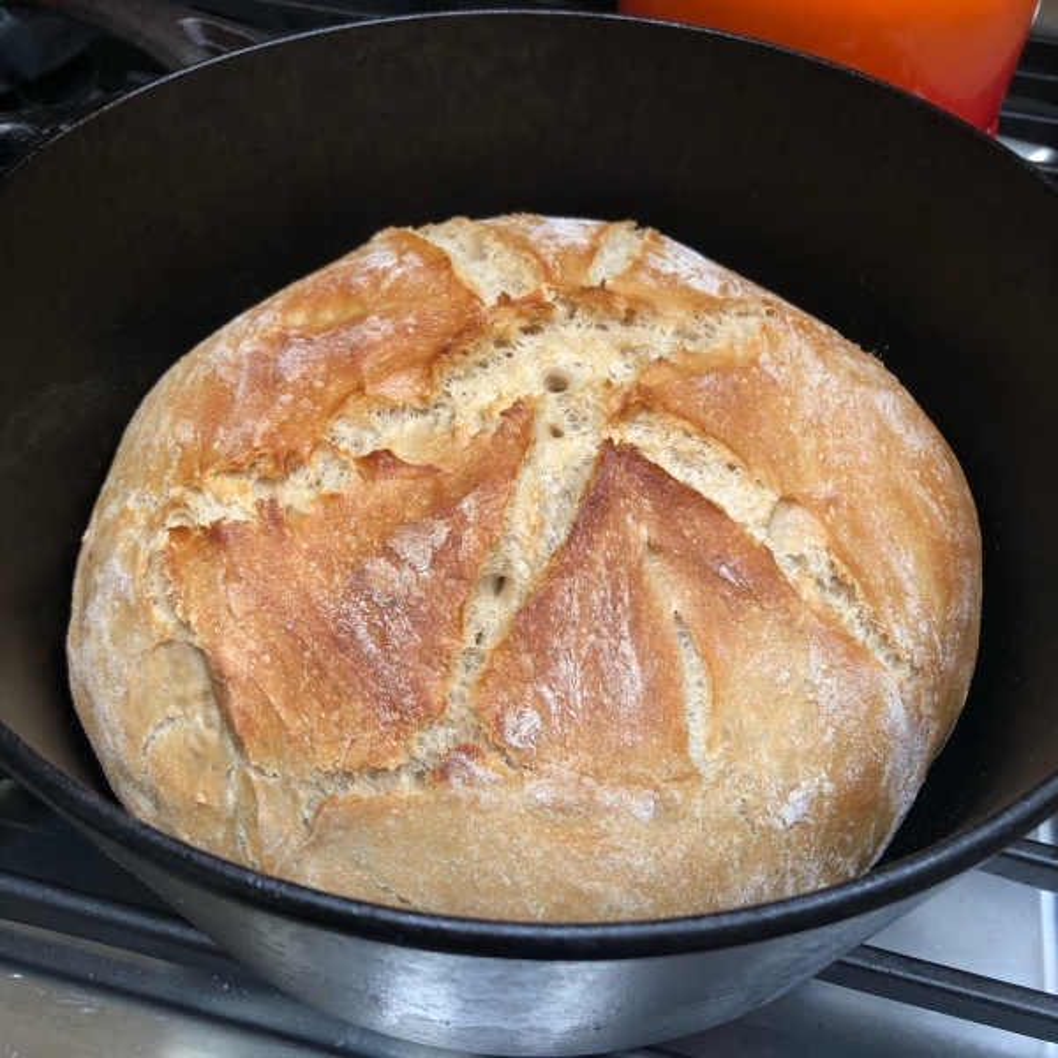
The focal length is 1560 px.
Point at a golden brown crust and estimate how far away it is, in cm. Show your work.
Pixel: (528, 582)
Opposite edges: (76, 582), (979, 589)
Apparent size = sqrt((979 - 76)^2 + (589 - 582)^2) = 903 px
Real size ≈ 21.5 cm
Depth = focal length * real size / apparent size = 1560 * 21.5 / 903 = 37.1 cm
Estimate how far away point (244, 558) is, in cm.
37.3
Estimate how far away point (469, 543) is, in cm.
36.4
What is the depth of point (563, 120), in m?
0.463
